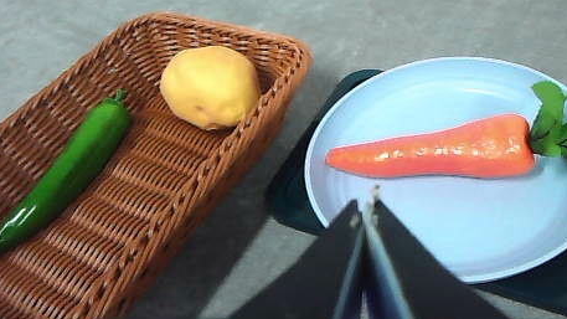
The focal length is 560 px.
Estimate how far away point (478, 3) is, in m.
0.558
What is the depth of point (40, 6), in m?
0.698
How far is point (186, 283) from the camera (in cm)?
36.6
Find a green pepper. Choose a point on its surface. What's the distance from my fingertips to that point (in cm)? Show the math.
Where the fingertips would meet: pixel (369, 240), depth ~ 12.3 cm
Green pepper: pixel (51, 183), depth ~ 39.7 cm
Ahead = object depth - fingertip depth = 39.7 - 12.3 = 27.4 cm
Right of the fingertips ~ -22.2 cm
Down from the fingertips ~ 2.5 cm
Distance = sqrt(ahead**2 + right**2 + down**2) = sqrt(27.4**2 + (-22.2)**2 + 2.5**2) = 35.4 cm
